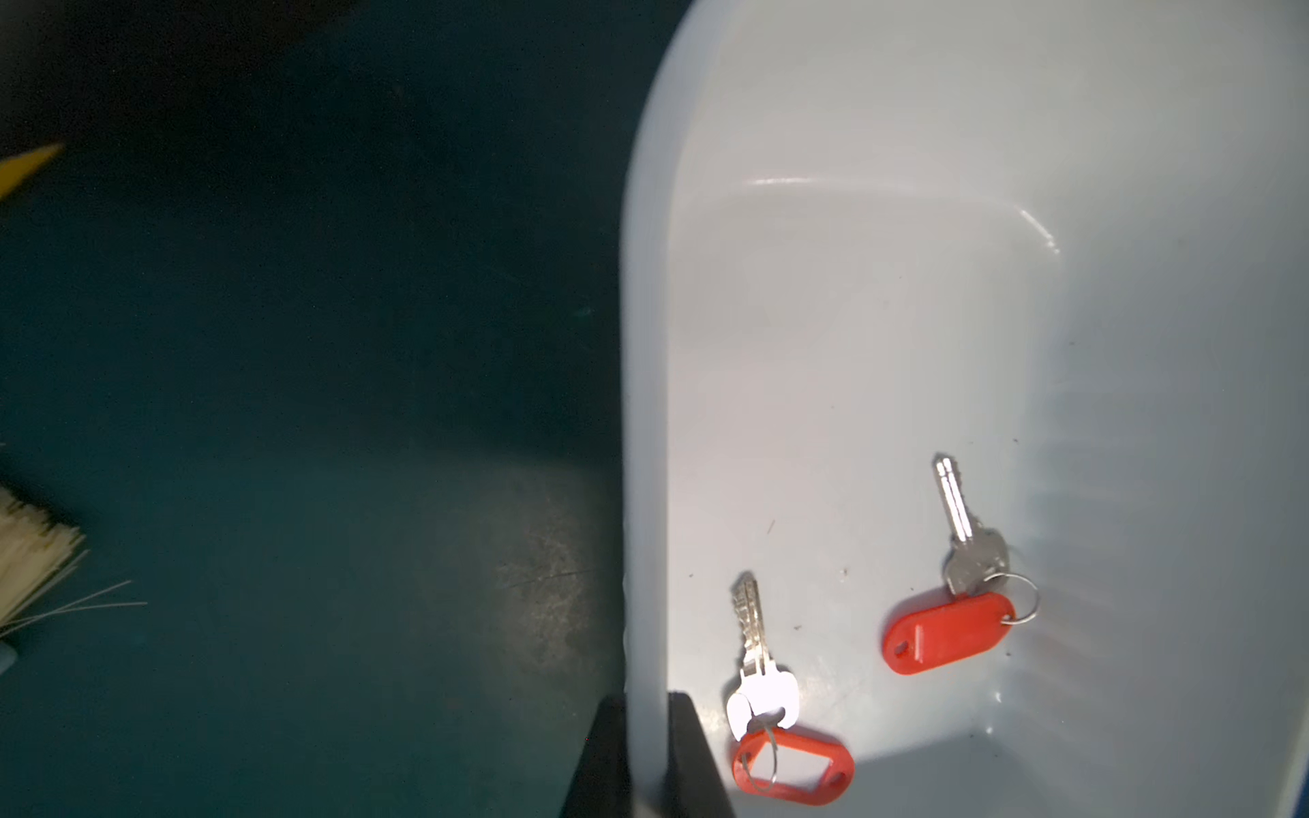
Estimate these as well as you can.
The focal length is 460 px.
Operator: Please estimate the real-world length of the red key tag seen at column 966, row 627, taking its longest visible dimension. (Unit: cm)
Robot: 4.7
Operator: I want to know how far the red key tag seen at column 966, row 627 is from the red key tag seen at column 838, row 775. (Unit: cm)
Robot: 6.8
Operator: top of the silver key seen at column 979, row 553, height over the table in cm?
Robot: 1.8
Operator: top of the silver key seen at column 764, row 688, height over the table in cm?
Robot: 1.8
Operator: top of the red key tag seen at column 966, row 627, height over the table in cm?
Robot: 2.4
